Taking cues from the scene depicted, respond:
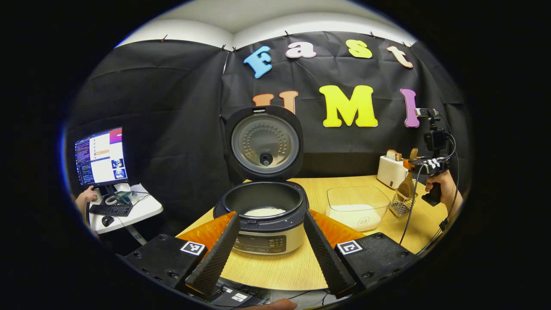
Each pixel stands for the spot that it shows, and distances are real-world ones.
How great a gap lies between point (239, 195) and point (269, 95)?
754 millimetres

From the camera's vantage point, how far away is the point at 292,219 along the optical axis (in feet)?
0.699

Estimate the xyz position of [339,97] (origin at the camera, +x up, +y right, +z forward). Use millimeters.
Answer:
(379, 369, 642)

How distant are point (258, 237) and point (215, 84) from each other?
1.132 meters

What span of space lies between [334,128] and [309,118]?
155 mm

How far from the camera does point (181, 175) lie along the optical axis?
766mm

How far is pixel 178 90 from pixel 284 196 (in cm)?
97.1

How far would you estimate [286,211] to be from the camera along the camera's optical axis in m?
0.229

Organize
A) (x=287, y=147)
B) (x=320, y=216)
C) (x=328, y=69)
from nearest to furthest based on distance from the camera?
(x=320, y=216) → (x=287, y=147) → (x=328, y=69)

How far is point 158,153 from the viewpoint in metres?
0.636

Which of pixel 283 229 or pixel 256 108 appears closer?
pixel 283 229

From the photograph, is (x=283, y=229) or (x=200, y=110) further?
(x=200, y=110)

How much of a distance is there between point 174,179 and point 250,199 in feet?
2.330

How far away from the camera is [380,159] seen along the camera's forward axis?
584 mm

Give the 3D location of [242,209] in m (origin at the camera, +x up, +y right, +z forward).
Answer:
(-0.162, -0.085, 0.337)

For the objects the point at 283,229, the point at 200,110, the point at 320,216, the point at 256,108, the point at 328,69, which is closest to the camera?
the point at 320,216

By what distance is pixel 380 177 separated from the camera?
58.3 centimetres

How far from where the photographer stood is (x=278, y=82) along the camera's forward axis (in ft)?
2.575

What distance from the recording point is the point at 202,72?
74.8cm

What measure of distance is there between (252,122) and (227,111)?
0.690 metres

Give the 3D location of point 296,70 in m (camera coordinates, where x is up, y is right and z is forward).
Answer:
(0.636, 0.144, 0.714)

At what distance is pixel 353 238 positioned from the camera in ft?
0.235

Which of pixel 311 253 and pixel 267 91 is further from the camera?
pixel 267 91
